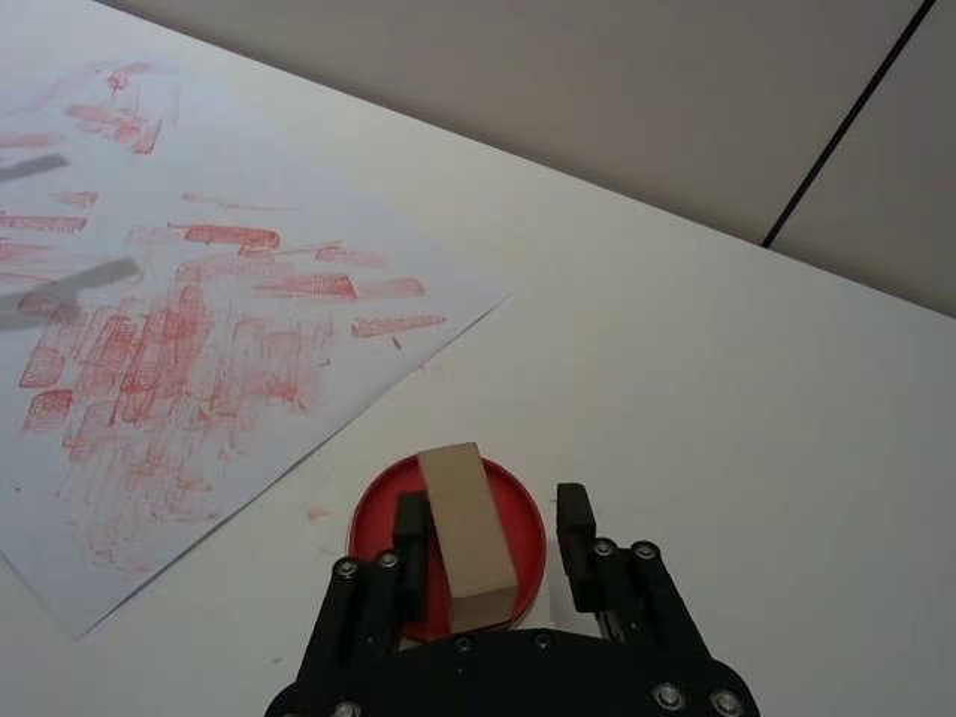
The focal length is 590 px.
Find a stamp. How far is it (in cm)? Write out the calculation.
Pixel: (463, 525)
Edges: (439, 541), (501, 528)
Apparent span = √((501 - 439)² + (541 - 528)²) = 63 px
Real span ≈ 1.8 cm
Distance from the camera = focal length × real span / apparent span = 590 × 1.8 / 63 = 16.9 cm
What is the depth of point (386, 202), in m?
0.325
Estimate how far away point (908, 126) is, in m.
0.287
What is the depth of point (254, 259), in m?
0.277
